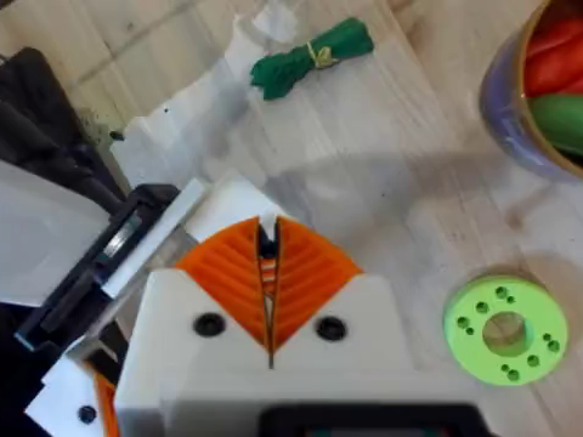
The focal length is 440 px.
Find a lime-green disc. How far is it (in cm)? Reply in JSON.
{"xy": [514, 362], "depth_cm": 35.5}
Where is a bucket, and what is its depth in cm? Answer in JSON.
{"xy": [505, 113], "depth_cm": 29.2}
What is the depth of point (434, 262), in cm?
37.7
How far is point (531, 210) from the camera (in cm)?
35.9
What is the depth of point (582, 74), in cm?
28.7
